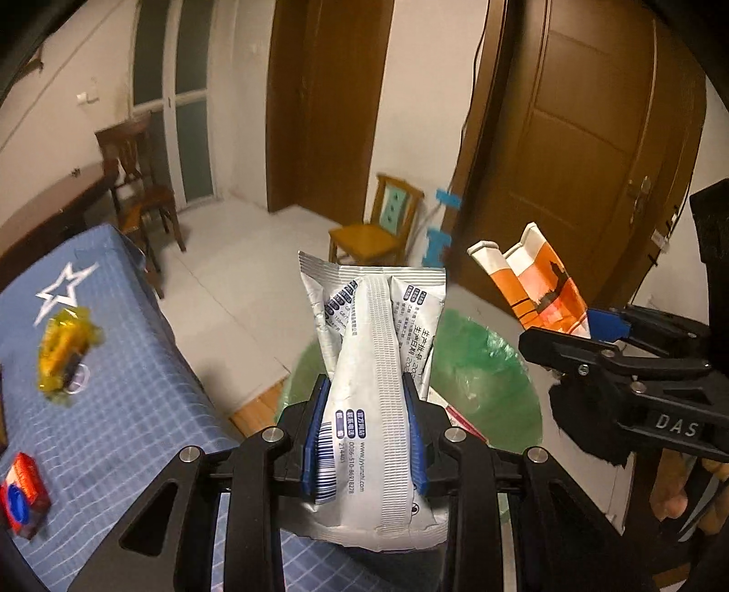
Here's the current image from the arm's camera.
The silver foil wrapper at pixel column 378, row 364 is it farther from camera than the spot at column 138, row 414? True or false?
false
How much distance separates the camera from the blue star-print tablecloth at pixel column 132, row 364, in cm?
It's 19.0 centimeters away.
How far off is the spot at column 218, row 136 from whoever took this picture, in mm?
Roughly 1699 millimeters from the viewpoint.
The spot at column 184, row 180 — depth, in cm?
175.4 centimeters, roughly.
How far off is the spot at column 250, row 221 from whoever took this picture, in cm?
Roughly 182.8 centimeters.
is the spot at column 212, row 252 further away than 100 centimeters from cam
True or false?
true
